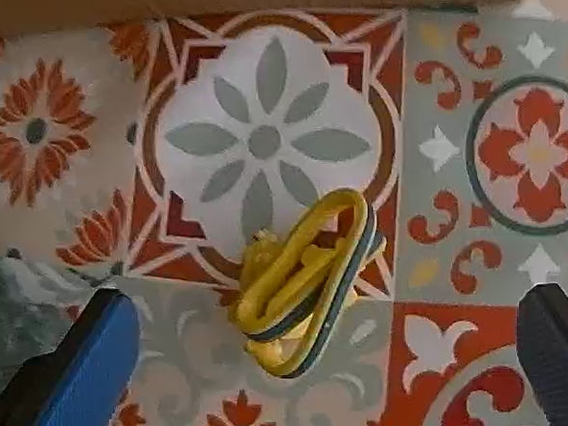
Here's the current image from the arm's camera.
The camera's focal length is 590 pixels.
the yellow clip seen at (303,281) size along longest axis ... 5.8 centimetres.
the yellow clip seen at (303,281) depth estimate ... 16.6 centimetres.
